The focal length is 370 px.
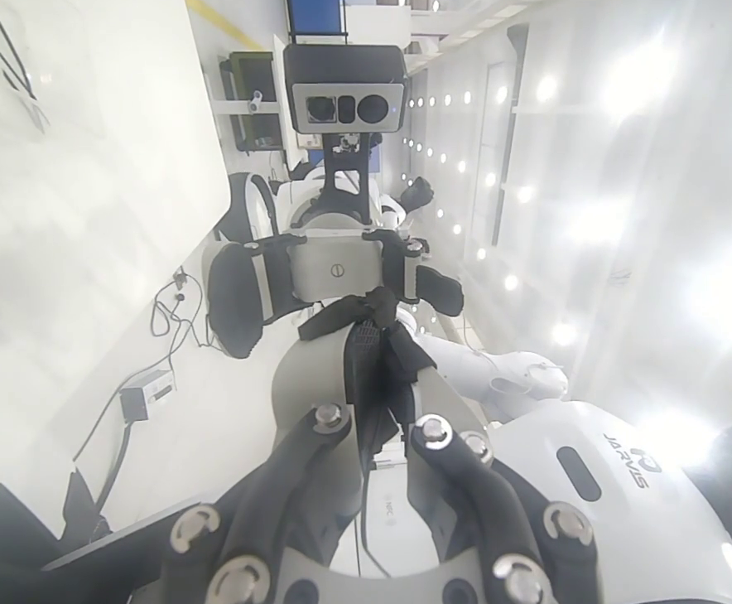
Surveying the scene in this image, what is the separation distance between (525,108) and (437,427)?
653.8cm

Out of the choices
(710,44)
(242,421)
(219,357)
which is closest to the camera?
(219,357)

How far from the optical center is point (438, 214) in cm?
685.0

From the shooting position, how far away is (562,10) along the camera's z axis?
4909 mm

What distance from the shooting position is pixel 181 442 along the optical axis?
180.5 cm

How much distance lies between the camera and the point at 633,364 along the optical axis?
4026 mm

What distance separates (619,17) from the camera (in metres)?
4.234

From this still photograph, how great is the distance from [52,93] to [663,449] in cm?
72.1

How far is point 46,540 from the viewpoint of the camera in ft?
1.975

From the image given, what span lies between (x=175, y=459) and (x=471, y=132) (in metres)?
6.503

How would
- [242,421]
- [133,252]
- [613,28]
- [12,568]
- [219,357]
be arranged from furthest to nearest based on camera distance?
[613,28] > [242,421] > [219,357] > [12,568] > [133,252]

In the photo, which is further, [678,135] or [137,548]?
[678,135]

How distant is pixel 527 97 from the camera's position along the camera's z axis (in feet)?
17.977

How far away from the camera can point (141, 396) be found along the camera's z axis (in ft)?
4.777

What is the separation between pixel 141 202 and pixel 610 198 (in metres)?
5.083

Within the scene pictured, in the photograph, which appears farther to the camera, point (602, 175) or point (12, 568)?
point (602, 175)

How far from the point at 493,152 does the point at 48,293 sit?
661.3 centimetres

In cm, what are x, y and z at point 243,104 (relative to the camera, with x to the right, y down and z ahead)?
(-61.3, -99.1, 205.0)

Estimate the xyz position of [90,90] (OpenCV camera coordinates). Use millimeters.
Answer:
(-260, -197, 392)

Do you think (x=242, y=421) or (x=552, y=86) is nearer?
(x=242, y=421)

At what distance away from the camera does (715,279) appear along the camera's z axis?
3334 mm

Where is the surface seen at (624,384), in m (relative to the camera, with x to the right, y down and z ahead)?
(3.091, 0.999, 4.111)

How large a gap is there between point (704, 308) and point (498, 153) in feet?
12.115
